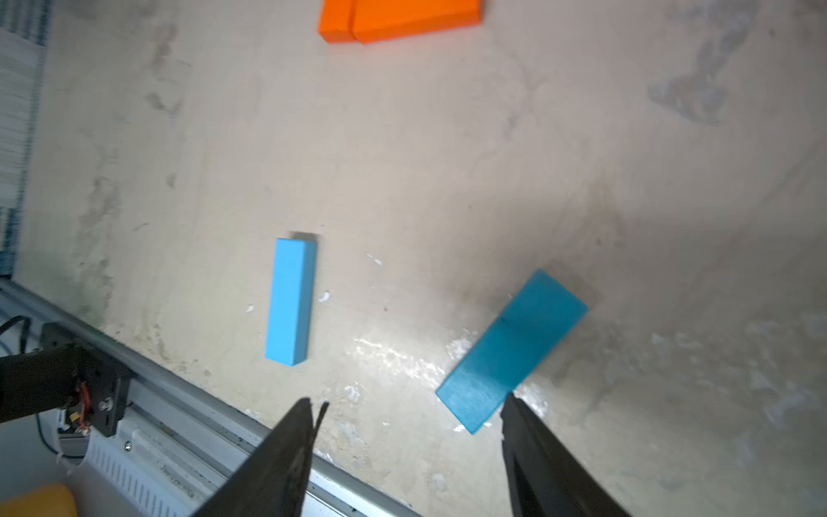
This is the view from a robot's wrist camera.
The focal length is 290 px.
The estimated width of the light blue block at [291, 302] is 3cm.
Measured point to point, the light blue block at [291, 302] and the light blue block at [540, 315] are 17cm apart.
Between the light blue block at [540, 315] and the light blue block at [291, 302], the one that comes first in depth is the light blue block at [540, 315].
